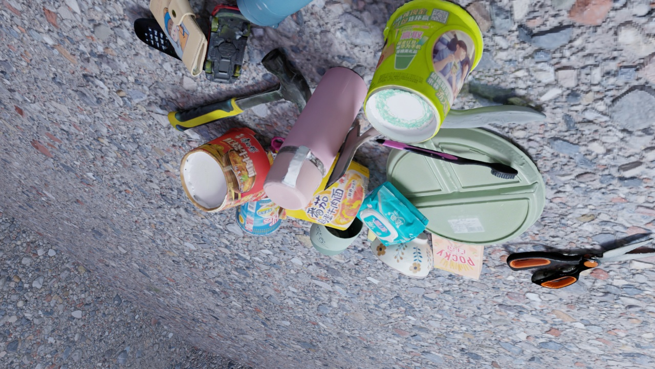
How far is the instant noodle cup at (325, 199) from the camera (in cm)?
75.0
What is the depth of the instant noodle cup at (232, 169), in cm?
80.1
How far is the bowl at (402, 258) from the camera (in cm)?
83.8
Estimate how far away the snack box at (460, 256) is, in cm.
82.7
